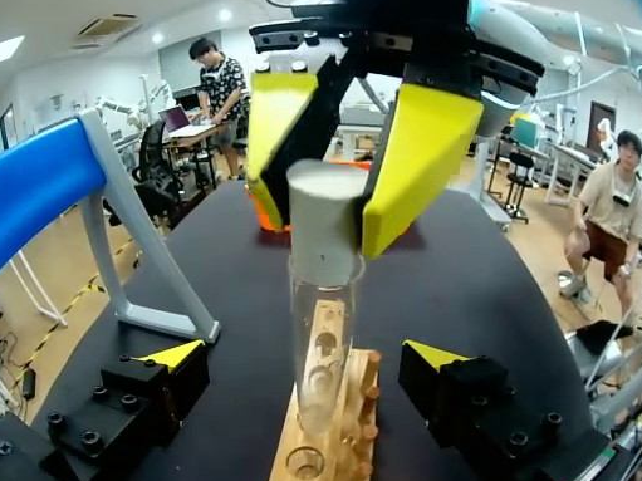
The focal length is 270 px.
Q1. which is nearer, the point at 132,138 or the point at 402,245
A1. The point at 402,245.

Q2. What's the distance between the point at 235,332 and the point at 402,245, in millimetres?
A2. Approx. 301 mm.

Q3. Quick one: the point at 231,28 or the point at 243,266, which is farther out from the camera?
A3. The point at 231,28.

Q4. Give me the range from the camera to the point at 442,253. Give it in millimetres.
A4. Approx. 422 mm.

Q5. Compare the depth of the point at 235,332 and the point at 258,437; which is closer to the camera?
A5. The point at 258,437.

